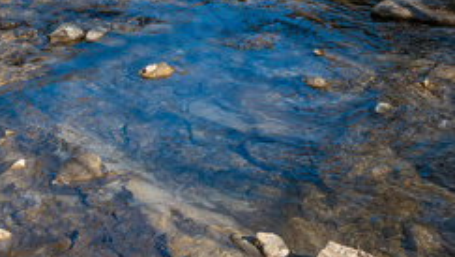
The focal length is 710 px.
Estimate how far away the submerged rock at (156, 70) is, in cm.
450.0
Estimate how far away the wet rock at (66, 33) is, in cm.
495.7
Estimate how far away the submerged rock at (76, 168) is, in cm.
345.4
